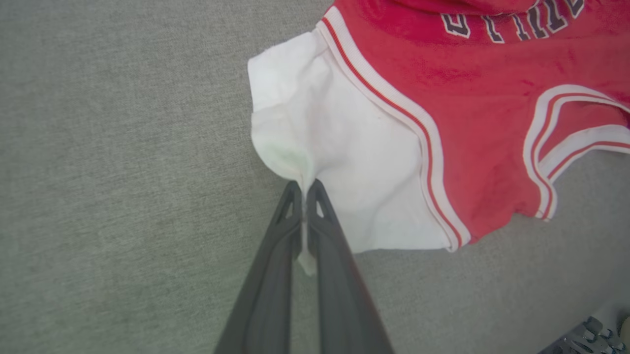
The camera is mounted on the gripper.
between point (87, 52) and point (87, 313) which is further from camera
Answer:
point (87, 52)
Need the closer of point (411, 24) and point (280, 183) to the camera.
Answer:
point (280, 183)
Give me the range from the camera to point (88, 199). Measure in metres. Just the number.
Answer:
0.120
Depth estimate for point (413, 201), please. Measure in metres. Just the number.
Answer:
0.147
